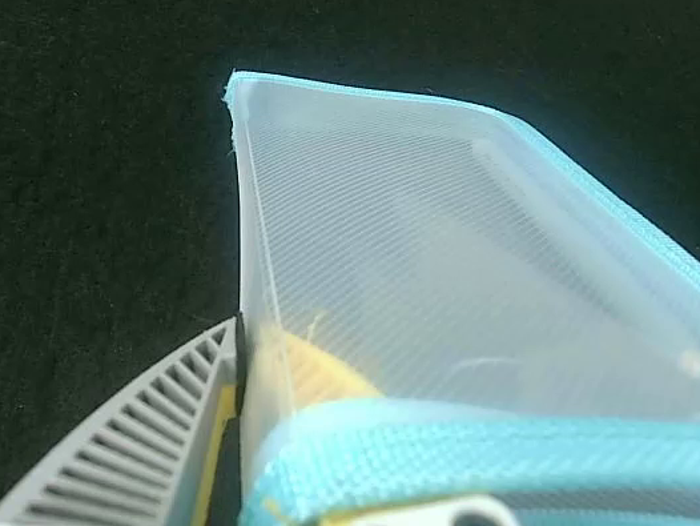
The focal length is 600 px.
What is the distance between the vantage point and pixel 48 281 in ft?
0.767

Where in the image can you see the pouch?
[429,286]

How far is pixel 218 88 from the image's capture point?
0.949 ft

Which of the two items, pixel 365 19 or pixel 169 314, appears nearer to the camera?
pixel 169 314

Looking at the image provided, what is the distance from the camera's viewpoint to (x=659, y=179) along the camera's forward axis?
0.297 metres

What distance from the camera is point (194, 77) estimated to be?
29.3 centimetres

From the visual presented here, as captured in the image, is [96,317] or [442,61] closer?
[96,317]

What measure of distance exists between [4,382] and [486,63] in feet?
0.877

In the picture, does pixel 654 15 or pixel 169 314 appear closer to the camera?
pixel 169 314

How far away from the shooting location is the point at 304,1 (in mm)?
325

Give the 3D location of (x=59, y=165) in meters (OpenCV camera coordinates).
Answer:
(-0.128, -0.043, 0.258)

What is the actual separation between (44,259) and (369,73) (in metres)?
0.176

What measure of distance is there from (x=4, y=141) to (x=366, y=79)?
0.172 metres

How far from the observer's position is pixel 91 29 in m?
0.297

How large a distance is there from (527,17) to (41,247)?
0.902ft

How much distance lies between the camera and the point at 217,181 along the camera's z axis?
0.869ft

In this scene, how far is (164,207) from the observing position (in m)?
0.256

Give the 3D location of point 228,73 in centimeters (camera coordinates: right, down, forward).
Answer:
(-6.0, -9.4, 29.4)
